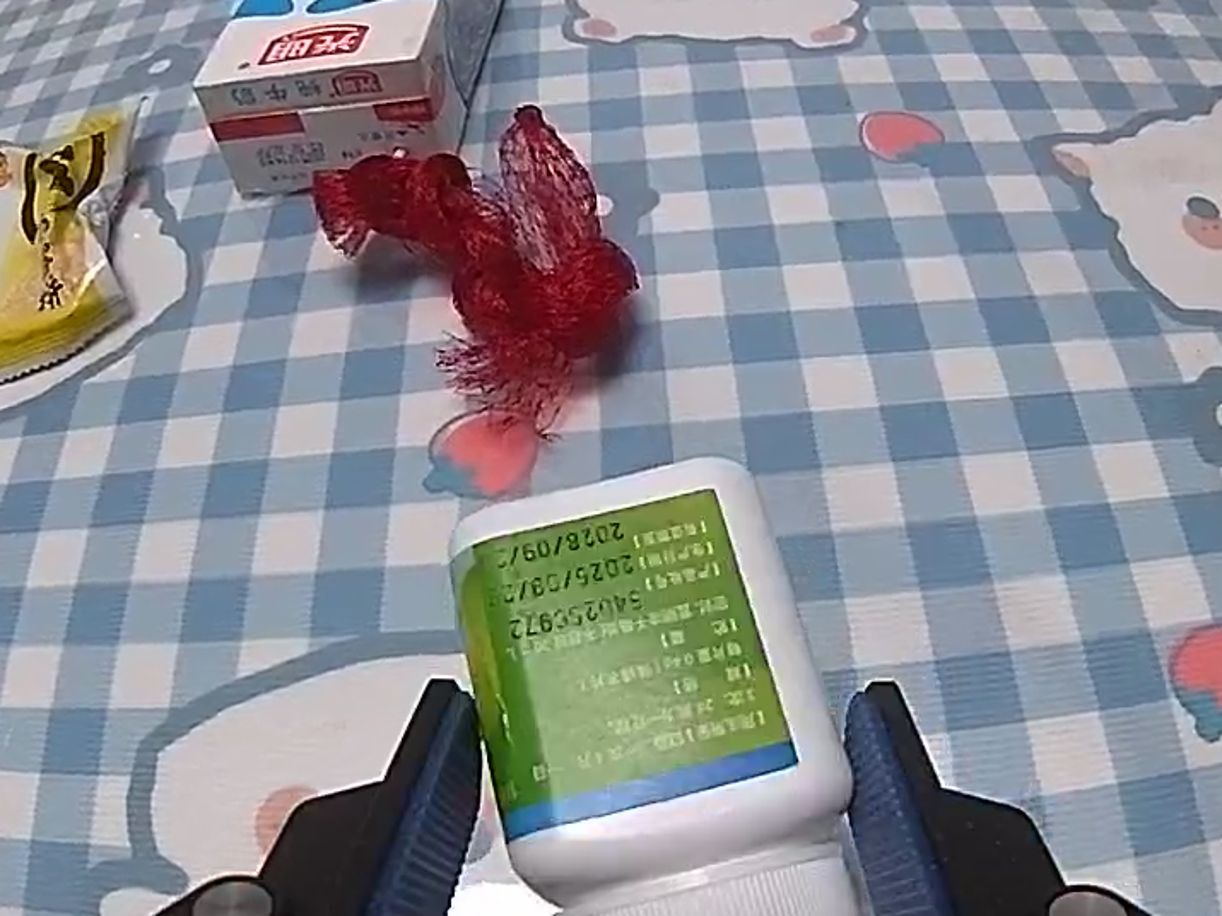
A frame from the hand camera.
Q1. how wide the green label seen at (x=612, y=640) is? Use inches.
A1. roughly 1.3 in

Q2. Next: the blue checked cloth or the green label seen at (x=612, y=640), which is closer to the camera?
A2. the green label

